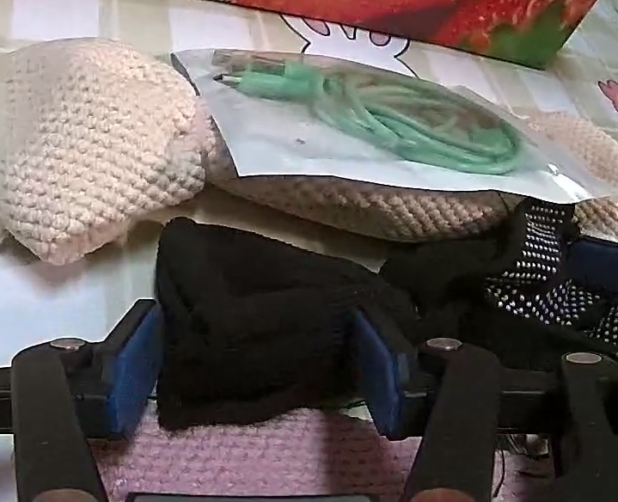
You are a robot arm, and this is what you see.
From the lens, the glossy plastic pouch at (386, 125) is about 0.211m away.
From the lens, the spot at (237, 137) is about 0.185m away.
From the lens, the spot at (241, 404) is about 0.148m away.
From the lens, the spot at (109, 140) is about 0.164m away.
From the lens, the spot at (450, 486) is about 0.069m away.
